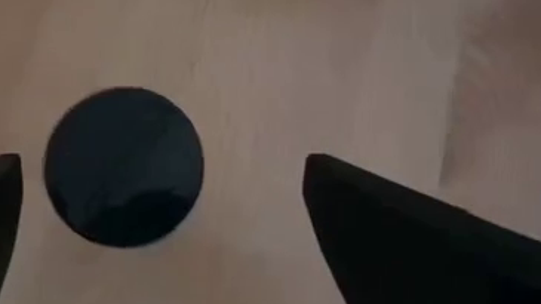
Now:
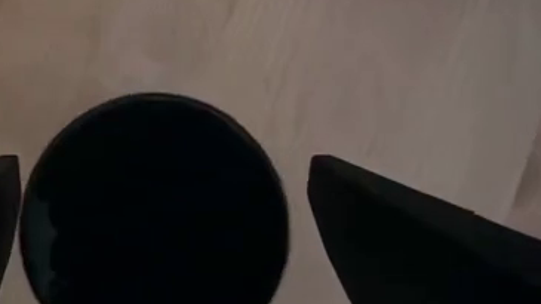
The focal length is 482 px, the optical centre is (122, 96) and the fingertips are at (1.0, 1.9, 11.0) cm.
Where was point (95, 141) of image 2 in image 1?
[87, 126]
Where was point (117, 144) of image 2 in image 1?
[100, 126]
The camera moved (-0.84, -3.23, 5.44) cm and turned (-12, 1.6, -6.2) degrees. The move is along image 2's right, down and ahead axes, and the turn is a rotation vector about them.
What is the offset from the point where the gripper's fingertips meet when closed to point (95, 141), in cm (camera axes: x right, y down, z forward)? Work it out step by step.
In image 1: (87, 126)
Lens distortion: small
Corrected for the turn = (87, 126) rotated by (12, -1.6, 6.2) degrees = (75, 20)
Shift in y = 20 - 141 = -121 px
Pixels from centre = 20 - 96 = -76 px
Depth = (focal length × move down - pixels from centre × move ahead) / shift = (482 × (-3.23) - (-76) × 5.44) / (-121) = (-1556.86 - (-413.44)) / (-121) = -1143.42 / (-121) = 9.4 cm
Right of the camera = (x - centre x) × depth / focal length = (95 - 122) × 9.4 / 482 = -0.5 cm
Down from the camera = (y - centre y) × depth / focal length = (141 - 96) × 9.4 / 482 = 0.9 cm
From the fingertips = (right, down, depth) - fingertips = (-0.5, 0.9, 9.4) - (1.0, 1.9, 11.0) = (-1.5, -1.0, -1.6) cm
Is that point where the fingertips would close? maybe
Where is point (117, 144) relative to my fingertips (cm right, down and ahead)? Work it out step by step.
In image 1: (100, 126)
Lens distortion: small
Corrected for the turn = (100, 126) rotated by (12, -1.6, 6.2) degrees = (89, 21)
Shift in y = 21 - 144 = -123 px
Pixels from centre = 21 - 96 = -75 px
Depth = (focal length × move down - pixels from centre × move ahead) / shift = (482 × (-3.23) - (-75) × 5.44) / (-123) = (-1556.86 - (-408)) / (-123) = -1148.86 / (-123) = 9.3 cm
Right of the camera = (x - centre x) × depth / focal length = (117 - 122) × 9.3 / 482 = -0.1 cm
Down from the camera = (y - centre y) × depth / focal length = (144 - 96) × 9.3 / 482 = 0.9 cm
From the fingertips = (right, down, depth) - fingertips = (-0.1, 0.9, 9.3) - (1.0, 1.9, 11.0) = (-1.1, -1.0, -1.7) cm
Is that point where the fingertips would close? maybe
